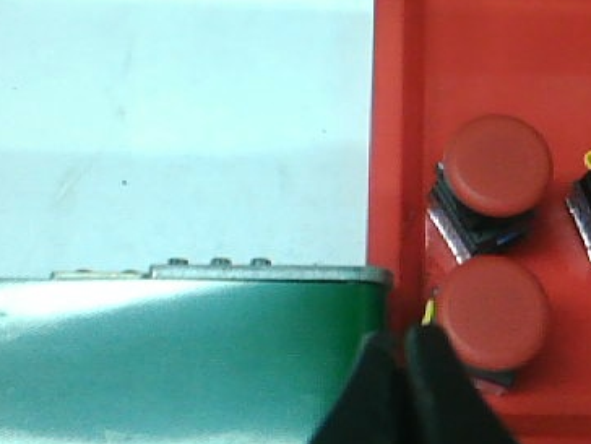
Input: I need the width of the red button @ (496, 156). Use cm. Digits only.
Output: 3.7
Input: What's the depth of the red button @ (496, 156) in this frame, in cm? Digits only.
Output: 27.5
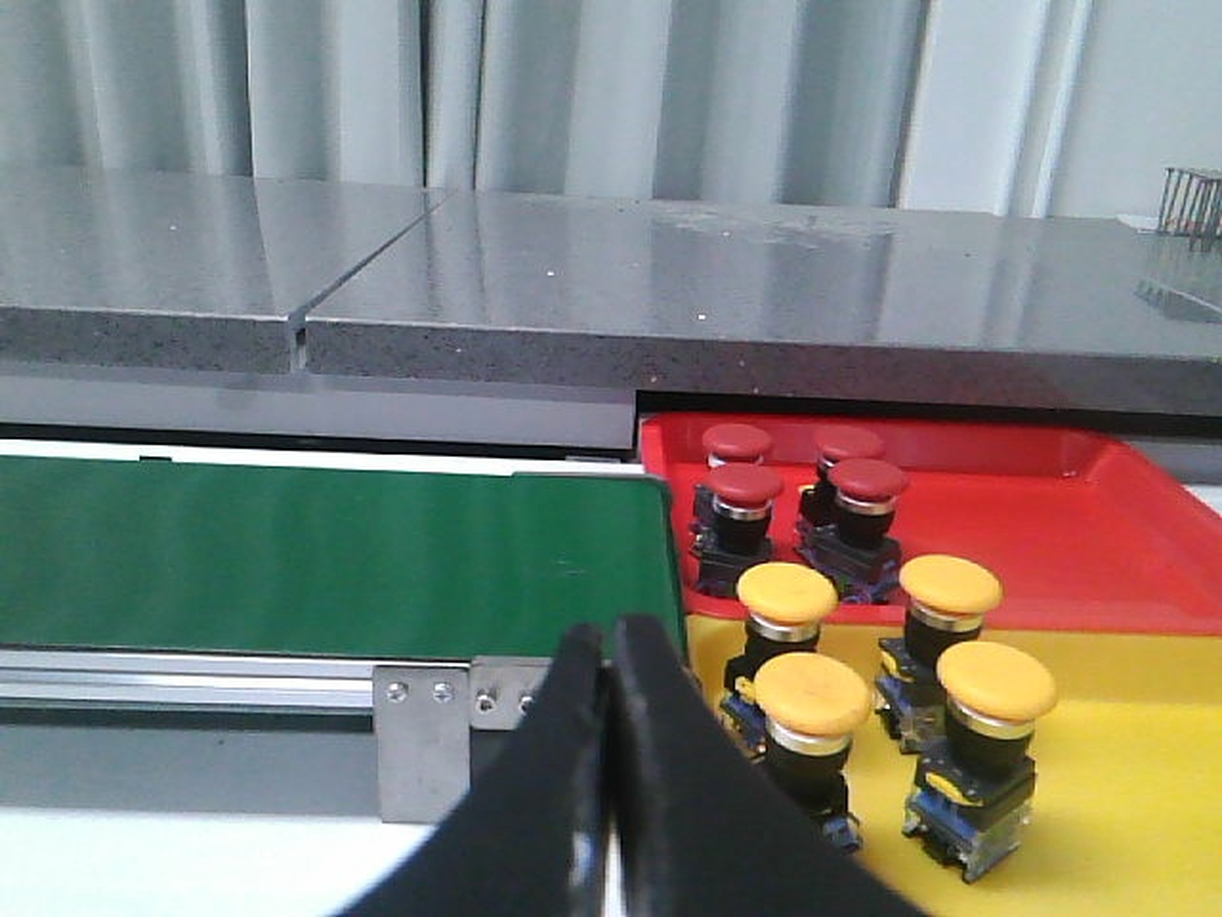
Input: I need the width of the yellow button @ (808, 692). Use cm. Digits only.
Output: 3.7
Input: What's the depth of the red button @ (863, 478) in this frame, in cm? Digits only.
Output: 46.1
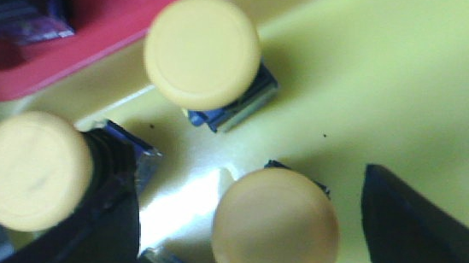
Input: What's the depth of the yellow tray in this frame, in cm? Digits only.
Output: 21.0
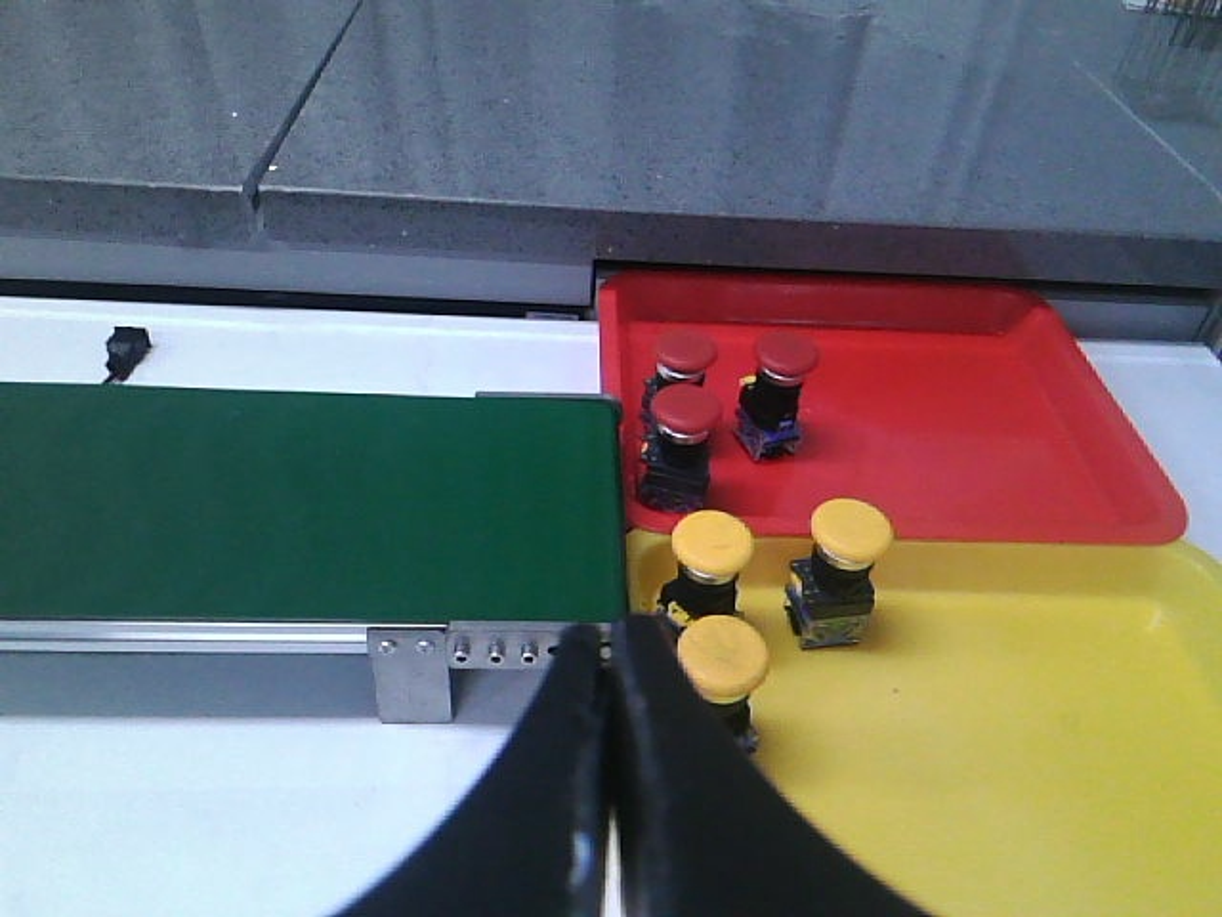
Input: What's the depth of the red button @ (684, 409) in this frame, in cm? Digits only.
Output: 49.5
